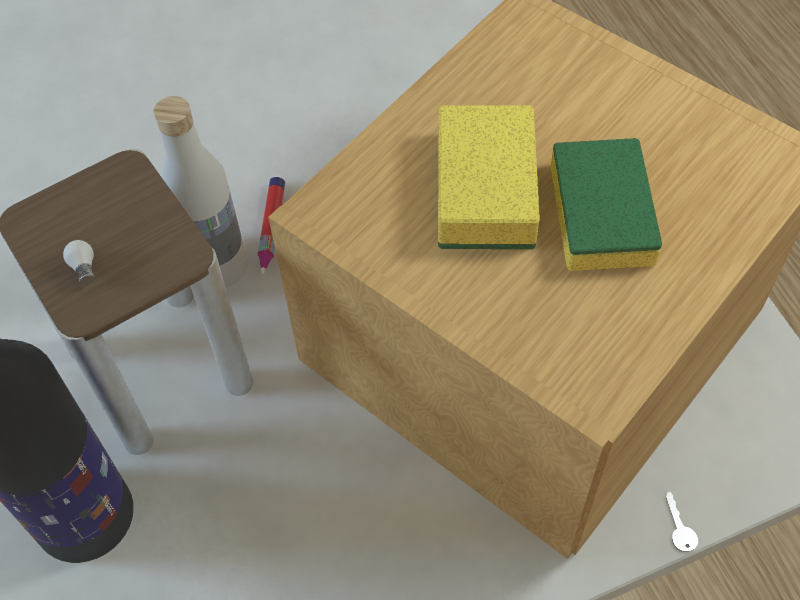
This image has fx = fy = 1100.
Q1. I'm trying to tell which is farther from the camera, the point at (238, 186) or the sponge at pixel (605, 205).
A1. The point at (238, 186).

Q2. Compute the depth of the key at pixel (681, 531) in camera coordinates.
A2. Around 94.3 cm.

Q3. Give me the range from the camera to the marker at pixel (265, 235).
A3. Around 110.3 cm.

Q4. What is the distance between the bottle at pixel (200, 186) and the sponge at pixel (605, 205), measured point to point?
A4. Around 36.2 cm.

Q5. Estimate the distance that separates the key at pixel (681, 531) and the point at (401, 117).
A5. Around 42.6 cm.

